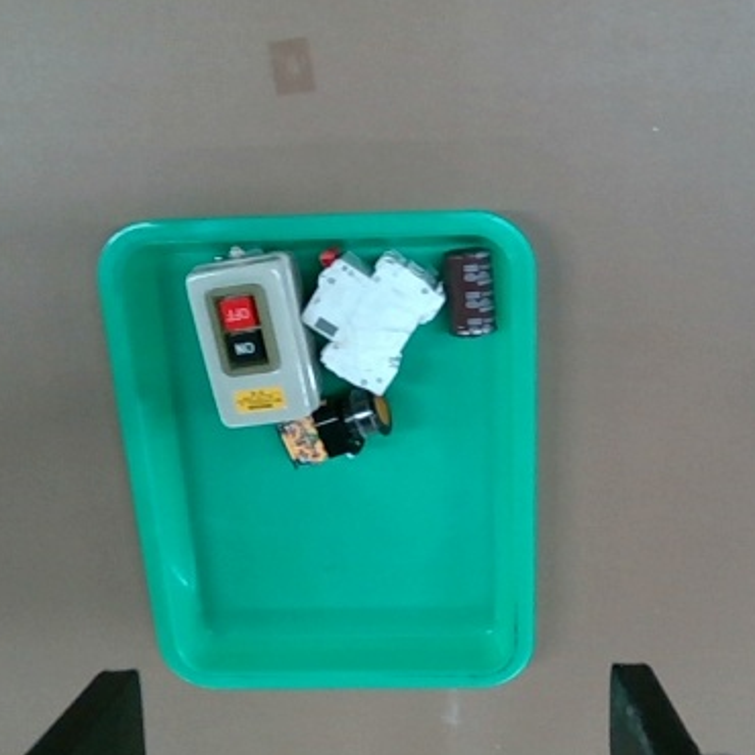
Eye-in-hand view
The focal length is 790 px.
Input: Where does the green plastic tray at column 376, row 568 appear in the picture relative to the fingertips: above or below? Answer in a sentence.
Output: In the picture, the green plastic tray at column 376, row 568 is above the fingertips.
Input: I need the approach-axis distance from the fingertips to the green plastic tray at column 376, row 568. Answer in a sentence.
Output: In the pointing direction, the distance still to close between the jaws and the green plastic tray at column 376, row 568 is 391 millimeters.
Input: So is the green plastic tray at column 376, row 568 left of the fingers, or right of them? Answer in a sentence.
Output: To center on the green plastic tray at column 376, row 568, the arm must translate left.
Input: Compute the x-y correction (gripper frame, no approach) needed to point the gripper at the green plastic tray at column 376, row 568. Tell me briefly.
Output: It's 29 millimeters to the left and 105 millimeters down.
